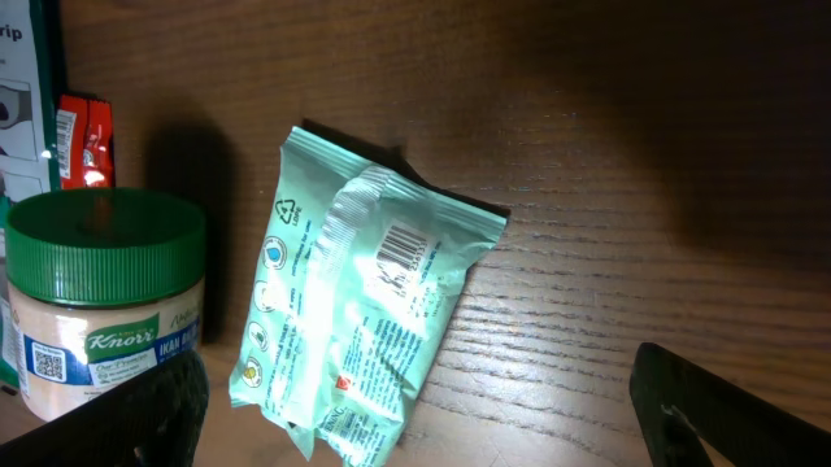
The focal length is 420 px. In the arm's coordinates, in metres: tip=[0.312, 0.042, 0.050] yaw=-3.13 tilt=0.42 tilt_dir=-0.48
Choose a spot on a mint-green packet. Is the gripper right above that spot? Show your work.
Mint-green packet: at (373, 245)
Where the gripper would land: (476, 290)
Gap right in the picture ≈ -0.032 m
Gap up in the picture ≈ 0.018 m
Picture right, in the arm's axes = (cos(yaw), sin(yaw)) = (cos(-3.13), sin(-3.13)) = (-1.000, -0.012)
Picture up, in the arm's axes = (-sin(yaw), cos(yaw)) = (0.012, -1.000)
Move = gap right · picture right + gap up · picture up = -0.032 · (-1.000, -0.012) + 0.018 · (0.012, -1.000) = (0.032, -0.018) m
Goal = tip + move = (0.312, 0.042) + (0.032, -0.018) = (0.344, 0.024) m
Length of the move = √(0.032² + (-0.018)²) = 0.037 m
Lined up (within 0.02 m)? 0.037 ≥ 0.02, so no
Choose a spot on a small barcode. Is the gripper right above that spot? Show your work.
Small barcode: at (403, 248)
Where the gripper would land: (476, 290)
Gap right in the picture ≈ -0.022 m
Gap up in the picture ≈ 0.018 m
Picture right, in the arm's axes = (cos(yaw), sin(yaw)) = (cos(-3.13), sin(-3.13)) = (-1.000, -0.012)
Picture up, in the arm's axes = (-sin(yaw), cos(yaw)) = (0.012, -1.000)
Move = gap right · picture right + gap up · picture up = -0.022 · (-1.000, -0.012) + 0.018 · (0.012, -1.000) = (0.022, -0.018) m
Goal = tip + move = (0.312, 0.042) + (0.022, -0.018) = (0.334, 0.024) m
Length of the move = √(0.022² + (-0.018)²) = 0.028 m
Lined up (within 0.02 m)? 0.028 ≥ 0.02, so no
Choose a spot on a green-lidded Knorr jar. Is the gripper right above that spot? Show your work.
Green-lidded Knorr jar: at (105, 244)
Where the gripper would land: (476, 290)
Gap right in the picture ≈ -0.121 m
Gap up in the picture ≈ 0.017 m
Picture right, in the arm's axes = (cos(yaw), sin(yaw)) = (cos(-3.13), sin(-3.13)) = (-1.000, -0.012)
Picture up, in the arm's axes = (-sin(yaw), cos(yaw)) = (0.012, -1.000)
Move = gap right · picture right + gap up · picture up = -0.121 · (-1.000, -0.012) + 0.017 · (0.012, -1.000) = (0.121, -0.016) m
Goal = tip + move = (0.312, 0.042) + (0.121, -0.016) = (0.433, 0.026) m
Length of the move = √(0.121² + (-0.016)²) = 0.122 m
Lined up (within 0.02 m)? 0.122 ≥ 0.02, so no
